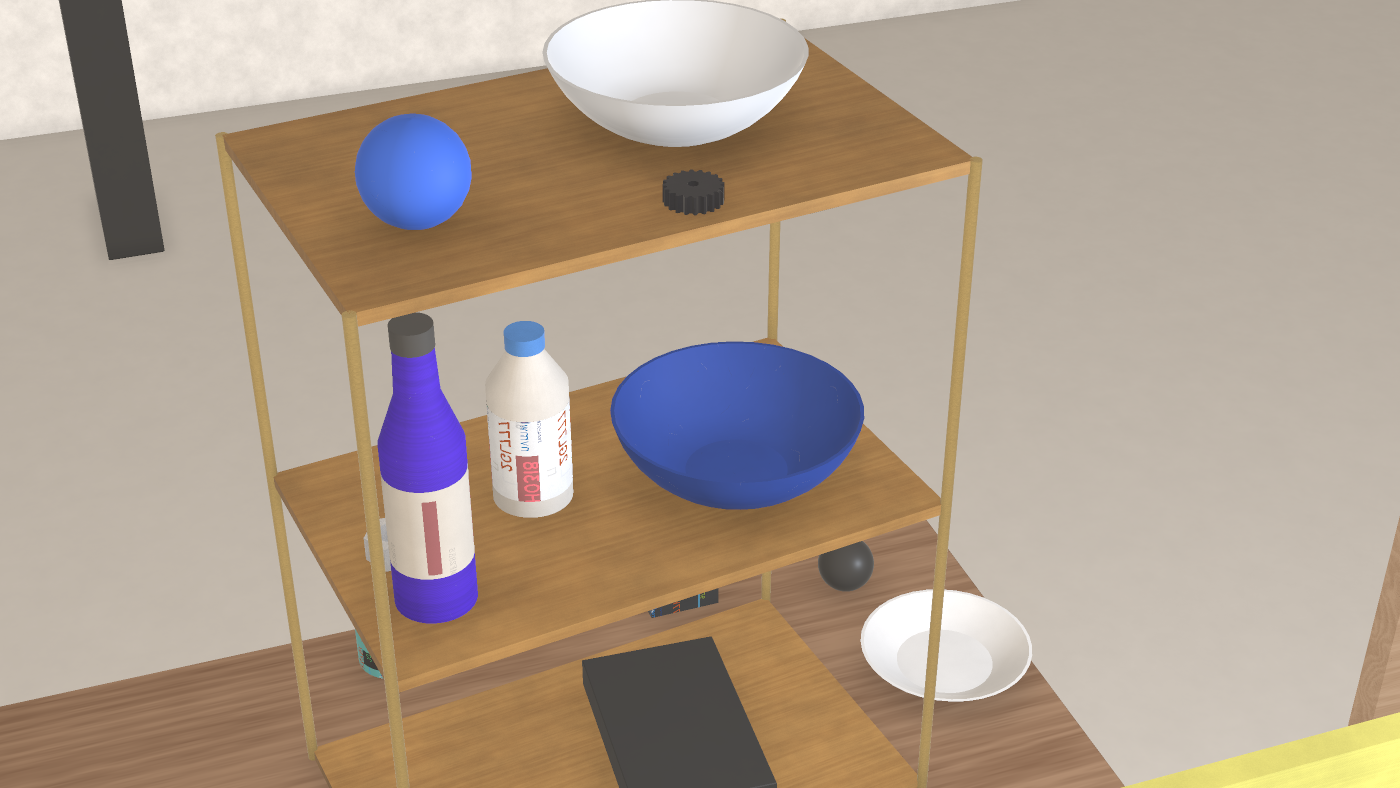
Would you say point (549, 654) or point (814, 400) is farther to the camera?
point (549, 654)

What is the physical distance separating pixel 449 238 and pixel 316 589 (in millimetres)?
2168

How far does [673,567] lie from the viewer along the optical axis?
1.440 meters

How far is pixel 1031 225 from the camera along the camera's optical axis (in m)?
4.400

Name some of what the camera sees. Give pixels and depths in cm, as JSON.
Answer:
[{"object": "gear", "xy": [693, 192], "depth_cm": 127.7}, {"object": "bowl", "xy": [675, 68], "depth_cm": 144.0}]

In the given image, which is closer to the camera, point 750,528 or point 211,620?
point 750,528

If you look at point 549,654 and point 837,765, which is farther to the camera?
point 549,654

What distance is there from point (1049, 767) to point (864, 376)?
7.248 feet

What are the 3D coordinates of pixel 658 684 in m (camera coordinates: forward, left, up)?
(1.726, 0.037, -0.257)

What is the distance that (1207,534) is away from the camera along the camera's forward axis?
344.7 centimetres

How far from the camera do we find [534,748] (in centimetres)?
170.1

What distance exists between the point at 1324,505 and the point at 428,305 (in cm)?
267.1

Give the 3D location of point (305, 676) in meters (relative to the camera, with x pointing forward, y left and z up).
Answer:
(1.652, 0.334, -0.239)

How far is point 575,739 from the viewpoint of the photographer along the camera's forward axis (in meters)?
1.710

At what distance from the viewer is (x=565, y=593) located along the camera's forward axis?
1415mm

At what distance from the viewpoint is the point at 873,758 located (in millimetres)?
1691

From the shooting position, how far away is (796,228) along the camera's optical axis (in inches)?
172.76

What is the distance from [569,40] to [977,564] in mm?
2125
